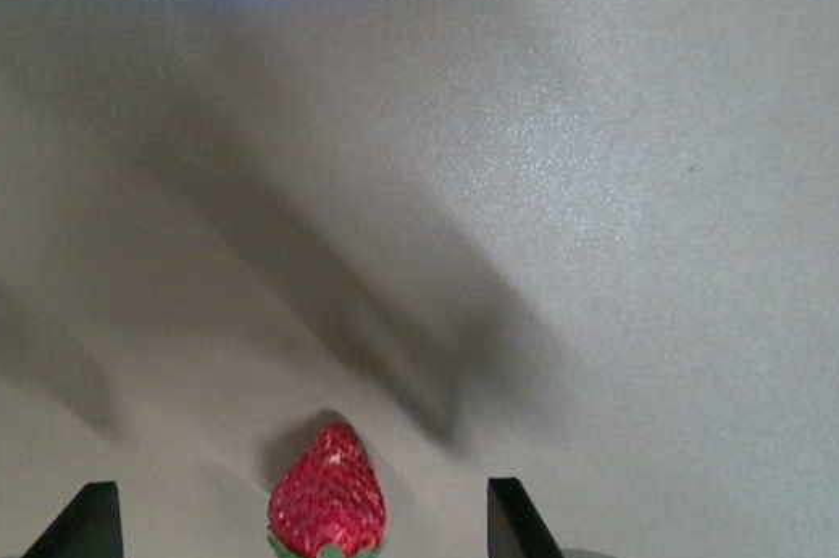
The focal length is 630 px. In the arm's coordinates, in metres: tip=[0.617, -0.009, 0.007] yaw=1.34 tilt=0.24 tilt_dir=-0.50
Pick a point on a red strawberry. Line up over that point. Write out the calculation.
Red strawberry: pixel (326, 510)
Where the gripper would land: (305, 489)
Error right in the image ≈ 0.006 m
Error up in the image ≈ 0.000 m
Image right, in the arm's axes = (cos(yaw), sin(yaw)) = (cos(1.34), sin(1.34)) = (0.229, 0.973)
Image up, in the arm's axes = (-sin(yaw), cos(yaw)) = (-0.973, 0.229)
Move = error right × image right + error up × image up = 0.006 × (0.229, 0.973) + 0.000 × (-0.973, 0.229) = (0.001, 0.006) m
New position = tip + move = (0.617, -0.009) + (0.001, 0.006) = (0.618, -0.003) m
Distance to move = √(0.001² + 0.006²) = 0.006 m
Lined up already (within 0.02 m)? 0.006 < 0.02, so yes
